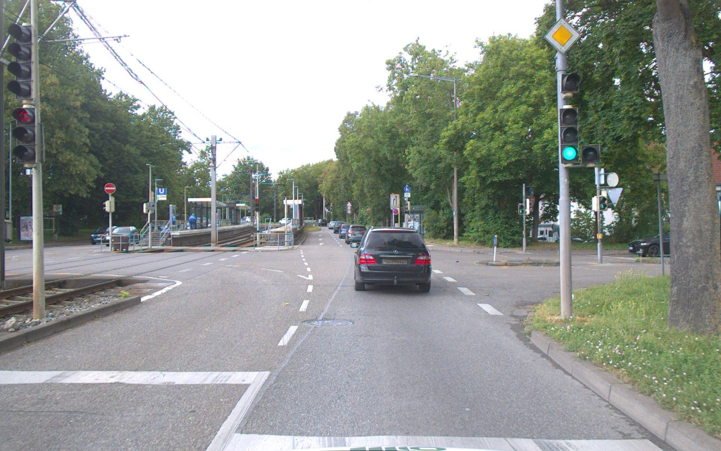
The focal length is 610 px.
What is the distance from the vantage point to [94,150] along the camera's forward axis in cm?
6262

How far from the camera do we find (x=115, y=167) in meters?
65.1

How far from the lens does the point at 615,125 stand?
12.2m

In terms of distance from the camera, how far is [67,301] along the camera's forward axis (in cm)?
1262

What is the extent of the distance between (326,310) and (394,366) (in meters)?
4.50

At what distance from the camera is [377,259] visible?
13.0 m

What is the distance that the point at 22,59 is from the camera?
29.5ft

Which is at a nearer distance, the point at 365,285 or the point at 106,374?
the point at 106,374

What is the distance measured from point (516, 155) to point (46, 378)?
1251 inches

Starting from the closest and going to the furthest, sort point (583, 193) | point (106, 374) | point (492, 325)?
1. point (106, 374)
2. point (492, 325)
3. point (583, 193)

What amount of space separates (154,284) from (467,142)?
27168 mm

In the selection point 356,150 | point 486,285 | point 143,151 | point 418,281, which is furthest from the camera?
point 143,151

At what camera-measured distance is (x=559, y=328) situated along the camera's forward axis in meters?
7.99

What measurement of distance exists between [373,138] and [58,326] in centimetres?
6058

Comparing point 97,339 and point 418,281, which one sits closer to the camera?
point 97,339

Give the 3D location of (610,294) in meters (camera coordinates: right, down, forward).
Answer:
(4.56, 1.29, 11.32)

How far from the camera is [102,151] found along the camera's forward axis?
63.9 meters

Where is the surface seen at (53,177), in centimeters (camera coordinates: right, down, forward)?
(-2962, -402, 5744)

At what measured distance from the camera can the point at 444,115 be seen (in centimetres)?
4320

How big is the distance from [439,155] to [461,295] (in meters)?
28.5

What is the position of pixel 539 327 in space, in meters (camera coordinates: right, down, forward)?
(2.42, 1.40, 8.47)

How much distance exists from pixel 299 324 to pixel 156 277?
8.52 m
